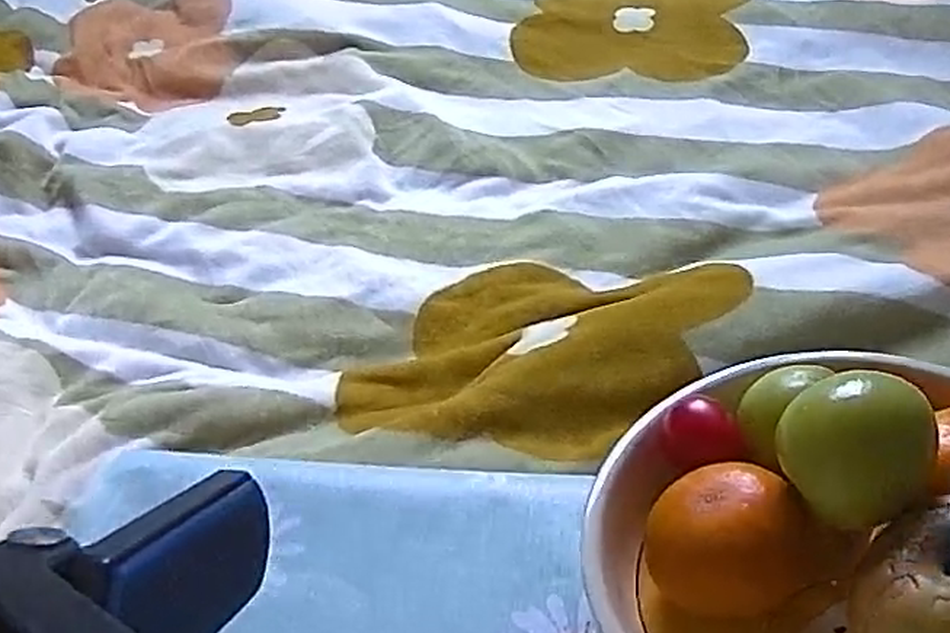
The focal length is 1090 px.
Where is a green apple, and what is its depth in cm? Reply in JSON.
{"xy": [857, 435], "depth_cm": 34.8}
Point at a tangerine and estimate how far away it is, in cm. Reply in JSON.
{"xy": [736, 542], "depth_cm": 35.4}
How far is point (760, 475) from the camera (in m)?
0.373
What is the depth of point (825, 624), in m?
0.371
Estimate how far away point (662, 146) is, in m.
1.032
